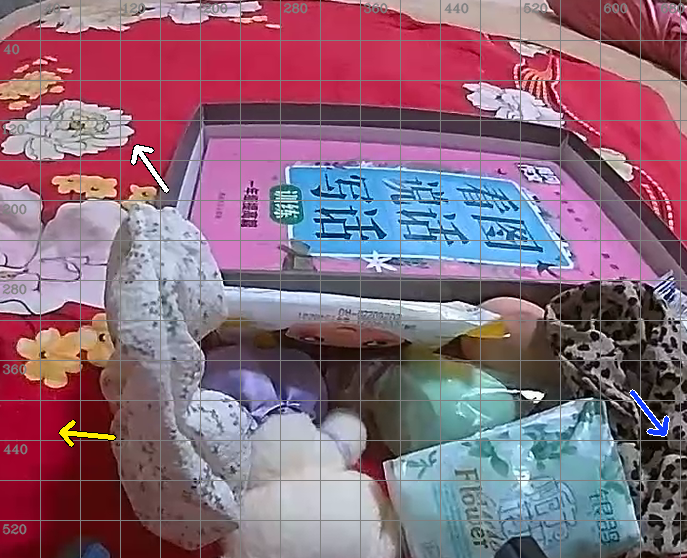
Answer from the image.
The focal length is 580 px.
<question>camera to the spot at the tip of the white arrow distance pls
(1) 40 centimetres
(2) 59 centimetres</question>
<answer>1</answer>
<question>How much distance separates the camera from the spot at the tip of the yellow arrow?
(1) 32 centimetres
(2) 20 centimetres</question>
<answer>2</answer>
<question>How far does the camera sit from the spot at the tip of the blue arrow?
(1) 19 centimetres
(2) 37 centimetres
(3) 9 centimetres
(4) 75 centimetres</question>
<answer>1</answer>
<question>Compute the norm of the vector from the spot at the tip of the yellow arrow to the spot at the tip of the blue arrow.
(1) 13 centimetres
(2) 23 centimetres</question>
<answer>2</answer>
